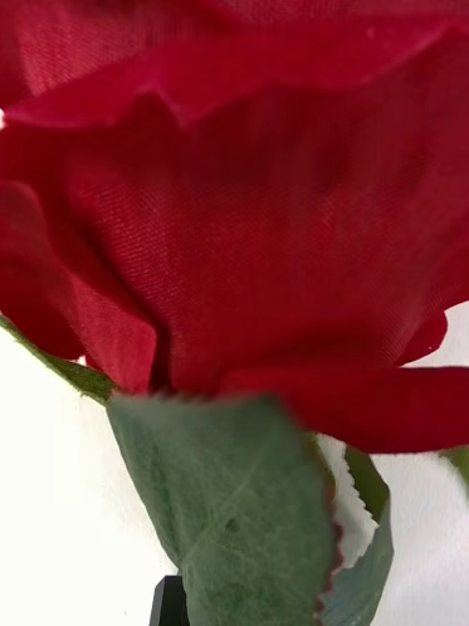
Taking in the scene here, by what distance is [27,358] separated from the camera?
0.120 metres

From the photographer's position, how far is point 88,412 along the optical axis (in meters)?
0.120

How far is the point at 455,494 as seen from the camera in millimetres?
116

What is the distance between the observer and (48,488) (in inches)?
4.72

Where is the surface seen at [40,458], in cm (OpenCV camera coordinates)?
(-4.9, 3.7, 12.0)

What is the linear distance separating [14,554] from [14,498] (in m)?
0.015

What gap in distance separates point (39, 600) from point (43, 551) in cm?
1.3

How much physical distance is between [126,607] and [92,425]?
0.048 metres

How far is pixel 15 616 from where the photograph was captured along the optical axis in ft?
0.393

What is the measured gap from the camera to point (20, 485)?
4.73 inches

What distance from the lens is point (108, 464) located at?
0.120m

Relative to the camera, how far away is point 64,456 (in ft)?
0.394

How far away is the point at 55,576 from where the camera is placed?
0.392 ft

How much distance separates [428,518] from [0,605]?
0.110 m

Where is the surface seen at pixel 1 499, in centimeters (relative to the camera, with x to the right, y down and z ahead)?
(-5.9, 4.8, 12.0)

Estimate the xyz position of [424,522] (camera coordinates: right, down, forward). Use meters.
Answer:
(0.046, 0.050, 0.116)
